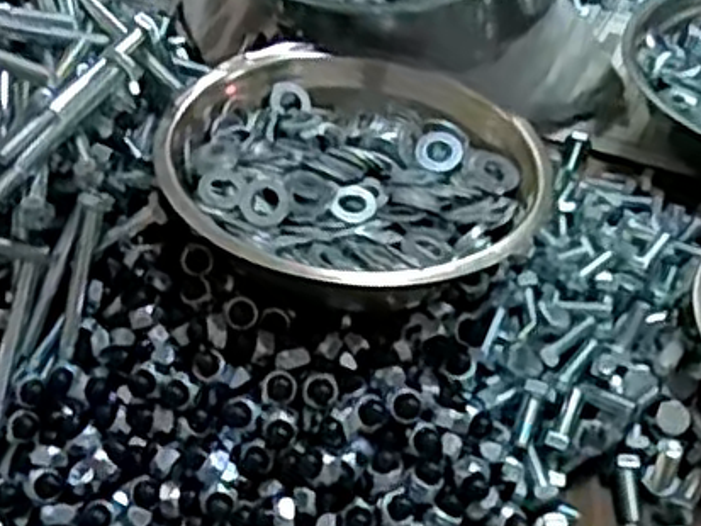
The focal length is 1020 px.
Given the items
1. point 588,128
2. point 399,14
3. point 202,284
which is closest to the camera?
point 202,284

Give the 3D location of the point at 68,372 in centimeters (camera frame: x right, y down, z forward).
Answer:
(-13.1, 5.1, 46.7)

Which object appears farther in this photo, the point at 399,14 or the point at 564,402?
the point at 399,14

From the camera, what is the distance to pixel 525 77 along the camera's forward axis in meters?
0.644

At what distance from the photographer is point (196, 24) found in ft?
2.201

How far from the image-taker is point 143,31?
496mm

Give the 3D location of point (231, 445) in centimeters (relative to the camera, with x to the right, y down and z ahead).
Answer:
(-5.3, 8.1, 45.3)

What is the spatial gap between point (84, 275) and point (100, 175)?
48 mm

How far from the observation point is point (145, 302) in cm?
47.2

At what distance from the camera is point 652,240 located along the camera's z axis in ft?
1.848

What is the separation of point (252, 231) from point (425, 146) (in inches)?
4.55

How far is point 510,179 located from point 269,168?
0.119 metres

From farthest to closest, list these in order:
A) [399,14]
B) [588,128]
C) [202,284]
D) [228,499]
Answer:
1. [588,128]
2. [399,14]
3. [202,284]
4. [228,499]

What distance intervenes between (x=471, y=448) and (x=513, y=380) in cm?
4.7

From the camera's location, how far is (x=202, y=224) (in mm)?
457

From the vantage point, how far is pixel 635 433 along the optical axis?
1.630ft

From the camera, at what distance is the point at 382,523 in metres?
0.448

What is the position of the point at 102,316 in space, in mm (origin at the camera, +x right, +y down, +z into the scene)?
(-120, 26, 486)

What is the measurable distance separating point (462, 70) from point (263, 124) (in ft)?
0.502

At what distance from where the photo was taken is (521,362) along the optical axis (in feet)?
1.620

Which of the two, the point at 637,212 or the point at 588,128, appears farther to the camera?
the point at 588,128

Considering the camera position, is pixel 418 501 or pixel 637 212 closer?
pixel 418 501

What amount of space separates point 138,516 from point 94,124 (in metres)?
0.187
